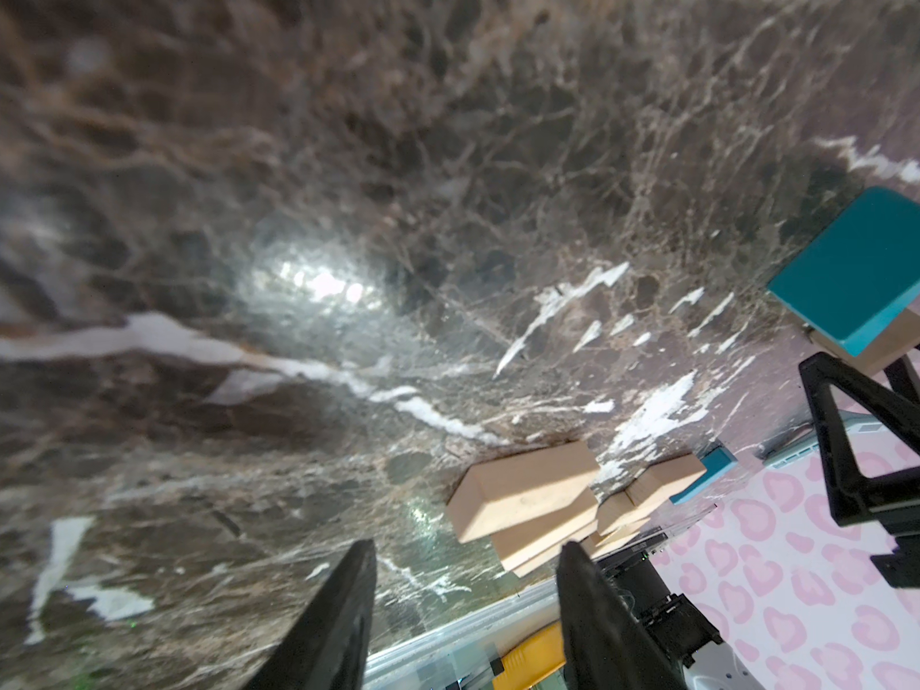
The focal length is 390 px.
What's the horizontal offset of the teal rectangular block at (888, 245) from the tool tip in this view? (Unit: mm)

For the teal rectangular block at (888, 245): 132 mm to the right.

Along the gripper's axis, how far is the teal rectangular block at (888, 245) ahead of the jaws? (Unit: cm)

Looks like 5.9 cm.

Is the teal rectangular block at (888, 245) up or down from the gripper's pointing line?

In gripper coordinates, the vertical direction toward the teal rectangular block at (888, 245) is up.

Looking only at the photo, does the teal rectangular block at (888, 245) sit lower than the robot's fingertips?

No.

